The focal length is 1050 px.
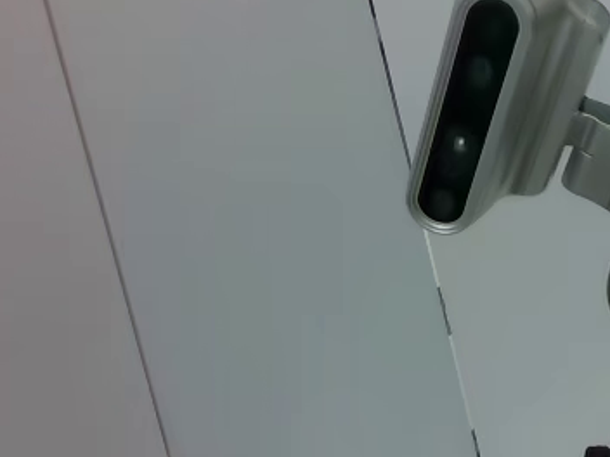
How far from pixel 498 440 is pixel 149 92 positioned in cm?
48.6

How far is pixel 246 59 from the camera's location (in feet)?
2.43

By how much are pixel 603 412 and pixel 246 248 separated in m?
0.38

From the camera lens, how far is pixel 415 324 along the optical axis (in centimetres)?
89.9

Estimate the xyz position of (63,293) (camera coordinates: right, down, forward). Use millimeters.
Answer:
(-123, 34, 553)

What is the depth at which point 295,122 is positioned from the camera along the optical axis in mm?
783

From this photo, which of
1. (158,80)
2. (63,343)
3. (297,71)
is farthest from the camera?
(297,71)

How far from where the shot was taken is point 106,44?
0.62 meters

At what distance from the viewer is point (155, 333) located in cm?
60.8

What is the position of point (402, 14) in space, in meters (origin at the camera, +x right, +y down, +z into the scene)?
(0.084, -0.183, 0.912)

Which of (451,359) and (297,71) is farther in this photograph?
(451,359)

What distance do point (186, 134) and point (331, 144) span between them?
184 millimetres

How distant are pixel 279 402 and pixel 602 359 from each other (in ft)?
1.07

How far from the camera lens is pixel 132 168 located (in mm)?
617

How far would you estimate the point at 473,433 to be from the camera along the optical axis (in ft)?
3.14

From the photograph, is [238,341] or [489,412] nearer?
[238,341]

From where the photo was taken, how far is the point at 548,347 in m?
0.90

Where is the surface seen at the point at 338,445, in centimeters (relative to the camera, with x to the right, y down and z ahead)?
(2.4, 15.8, 75.8)

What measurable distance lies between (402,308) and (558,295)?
13.6 cm

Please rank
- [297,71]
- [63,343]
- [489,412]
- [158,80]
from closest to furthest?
[63,343], [158,80], [297,71], [489,412]

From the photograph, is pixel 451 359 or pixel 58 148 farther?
pixel 451 359

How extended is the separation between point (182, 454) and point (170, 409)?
27mm

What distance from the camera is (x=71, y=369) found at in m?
0.55
